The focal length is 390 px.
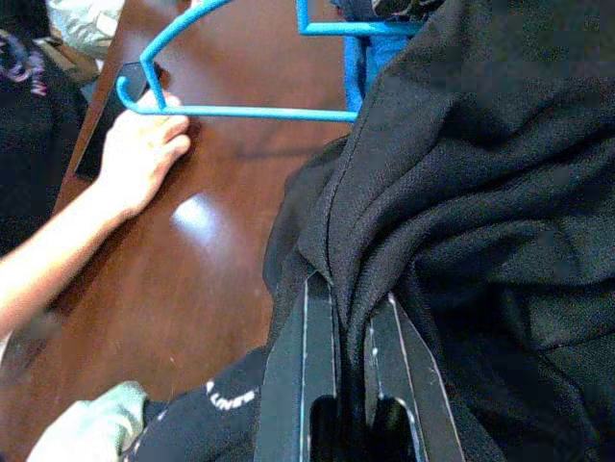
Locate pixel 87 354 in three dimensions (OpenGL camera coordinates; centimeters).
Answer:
(-22.1, -12.2, -38.2)

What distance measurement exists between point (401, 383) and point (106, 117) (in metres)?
0.521

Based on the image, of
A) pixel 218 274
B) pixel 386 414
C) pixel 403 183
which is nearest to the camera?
pixel 386 414

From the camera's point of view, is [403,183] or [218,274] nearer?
[403,183]

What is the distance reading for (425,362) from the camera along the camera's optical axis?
0.216 ft

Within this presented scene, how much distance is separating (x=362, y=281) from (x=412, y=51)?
72 millimetres

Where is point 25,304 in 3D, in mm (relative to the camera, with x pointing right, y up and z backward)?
(-284, -73, -384)

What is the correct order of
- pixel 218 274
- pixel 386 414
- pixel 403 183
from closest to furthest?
pixel 386 414
pixel 403 183
pixel 218 274

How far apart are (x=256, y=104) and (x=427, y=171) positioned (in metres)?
0.310

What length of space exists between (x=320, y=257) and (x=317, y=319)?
1.6cm

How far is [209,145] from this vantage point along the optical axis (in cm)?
38.7

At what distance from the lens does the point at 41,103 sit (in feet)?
1.726

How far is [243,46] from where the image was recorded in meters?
0.411

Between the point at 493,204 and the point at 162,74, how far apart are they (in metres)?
0.475

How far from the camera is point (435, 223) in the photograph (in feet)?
0.304

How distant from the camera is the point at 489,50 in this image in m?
0.113

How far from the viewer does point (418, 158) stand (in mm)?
95

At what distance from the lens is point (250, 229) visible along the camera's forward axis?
32.5 cm

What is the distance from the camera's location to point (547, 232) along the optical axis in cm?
11.0

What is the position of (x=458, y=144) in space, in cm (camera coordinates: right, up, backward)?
(3.8, 2.2, -10.1)

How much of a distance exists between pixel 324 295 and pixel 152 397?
1.012 feet

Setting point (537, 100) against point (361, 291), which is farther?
point (537, 100)

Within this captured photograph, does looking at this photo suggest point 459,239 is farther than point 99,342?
No
